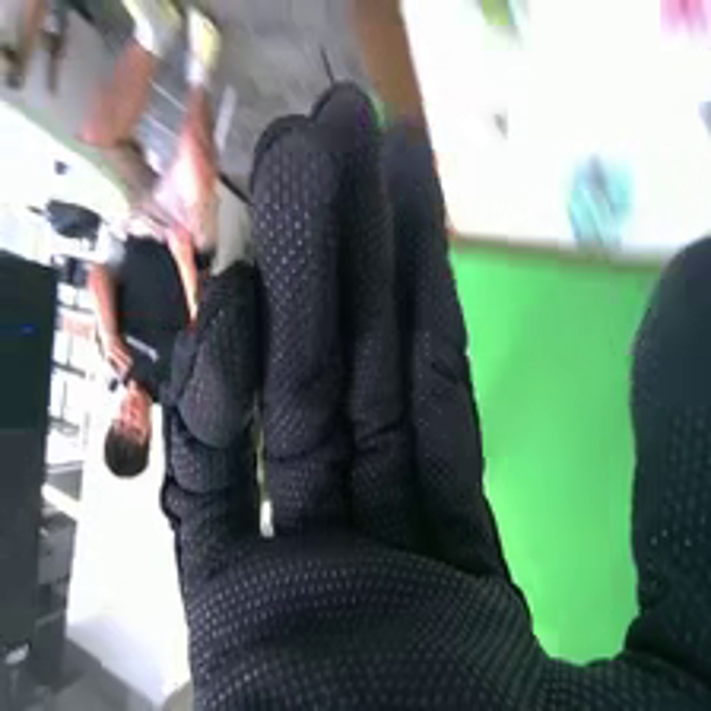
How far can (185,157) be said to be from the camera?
4.855ft

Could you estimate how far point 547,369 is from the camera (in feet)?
3.689

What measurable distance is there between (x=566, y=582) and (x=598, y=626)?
10.2 centimetres

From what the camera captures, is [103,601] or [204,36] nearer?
[204,36]

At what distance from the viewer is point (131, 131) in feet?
4.719

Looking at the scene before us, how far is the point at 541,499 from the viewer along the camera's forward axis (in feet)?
3.602

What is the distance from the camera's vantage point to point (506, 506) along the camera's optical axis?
1.126 meters

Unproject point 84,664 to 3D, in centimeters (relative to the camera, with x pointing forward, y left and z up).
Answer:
(278.4, 215.3, -137.7)

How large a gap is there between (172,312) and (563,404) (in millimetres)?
1657

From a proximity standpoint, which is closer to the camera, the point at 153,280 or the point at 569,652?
the point at 569,652

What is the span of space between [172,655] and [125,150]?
7.360 feet

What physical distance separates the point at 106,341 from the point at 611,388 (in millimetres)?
1925

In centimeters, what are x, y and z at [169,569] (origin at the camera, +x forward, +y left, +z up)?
(268.6, 142.6, -92.1)

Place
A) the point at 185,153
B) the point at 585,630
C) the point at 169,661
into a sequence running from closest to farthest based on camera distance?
the point at 585,630 < the point at 185,153 < the point at 169,661

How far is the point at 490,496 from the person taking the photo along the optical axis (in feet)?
3.764

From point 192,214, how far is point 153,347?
1.445 ft

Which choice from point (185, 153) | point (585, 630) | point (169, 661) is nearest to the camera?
point (585, 630)

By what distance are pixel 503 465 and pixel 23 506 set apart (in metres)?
1.142

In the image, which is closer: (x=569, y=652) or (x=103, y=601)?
(x=569, y=652)

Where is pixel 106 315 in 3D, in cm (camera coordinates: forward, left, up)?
(156.2, 110.9, 9.2)

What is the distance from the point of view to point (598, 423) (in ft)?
3.510

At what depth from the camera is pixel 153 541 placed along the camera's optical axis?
271.9cm

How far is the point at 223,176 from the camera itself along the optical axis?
9.097ft
